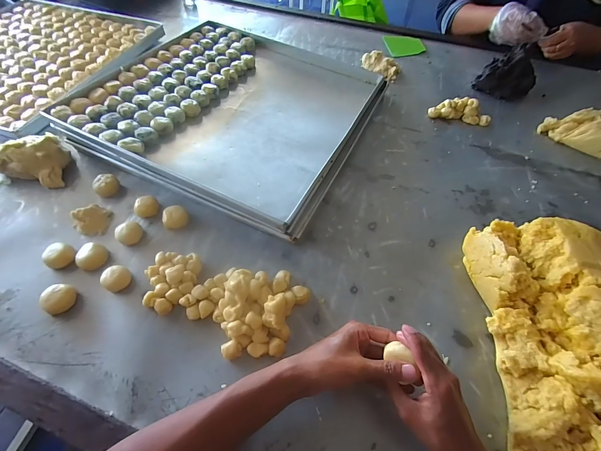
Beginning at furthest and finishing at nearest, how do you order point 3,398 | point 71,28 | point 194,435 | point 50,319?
point 71,28 → point 50,319 → point 3,398 → point 194,435

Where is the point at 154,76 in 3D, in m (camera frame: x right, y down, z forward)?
(-0.315, -0.321, 0.650)

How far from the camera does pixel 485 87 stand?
2.474 ft

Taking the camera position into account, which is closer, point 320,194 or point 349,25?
point 320,194

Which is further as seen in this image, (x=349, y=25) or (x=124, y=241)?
(x=349, y=25)

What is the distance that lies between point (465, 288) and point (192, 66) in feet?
2.34

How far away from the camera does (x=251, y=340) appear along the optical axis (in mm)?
393

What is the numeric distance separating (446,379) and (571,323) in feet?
0.62

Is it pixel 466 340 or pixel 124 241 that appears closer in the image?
pixel 466 340

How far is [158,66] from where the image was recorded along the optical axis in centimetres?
66.8

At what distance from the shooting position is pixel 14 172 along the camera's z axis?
20.85 inches

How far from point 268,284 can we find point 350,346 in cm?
15.1

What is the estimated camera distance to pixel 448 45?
0.91 meters

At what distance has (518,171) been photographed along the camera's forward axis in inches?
23.25

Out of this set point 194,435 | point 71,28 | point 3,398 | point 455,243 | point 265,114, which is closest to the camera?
point 194,435

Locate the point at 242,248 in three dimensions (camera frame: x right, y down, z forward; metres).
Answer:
(-0.094, 0.038, 0.487)

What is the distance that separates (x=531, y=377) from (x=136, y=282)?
52.7 cm

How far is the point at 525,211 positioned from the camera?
1.764ft

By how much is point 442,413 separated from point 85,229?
55.3cm

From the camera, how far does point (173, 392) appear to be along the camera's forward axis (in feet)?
1.20

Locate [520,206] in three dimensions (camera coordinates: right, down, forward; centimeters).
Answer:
(39.7, -3.4, 54.3)

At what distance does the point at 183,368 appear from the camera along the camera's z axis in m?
0.38

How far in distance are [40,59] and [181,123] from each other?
1.556 ft
